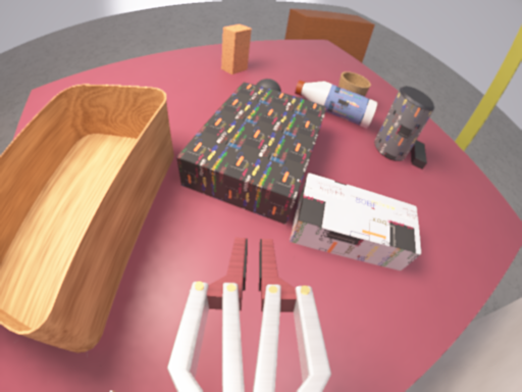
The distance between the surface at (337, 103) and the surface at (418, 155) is 17.6 centimetres.
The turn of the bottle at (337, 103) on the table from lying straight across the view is 24°.
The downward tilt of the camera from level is 52°.
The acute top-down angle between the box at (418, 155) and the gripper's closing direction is 69°.
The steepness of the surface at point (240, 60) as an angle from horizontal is 90°.
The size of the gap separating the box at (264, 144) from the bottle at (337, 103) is 5.2 centimetres.
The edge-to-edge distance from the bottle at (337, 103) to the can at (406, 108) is 2.3 centimetres.
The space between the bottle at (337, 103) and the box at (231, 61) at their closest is 14.3 centimetres.
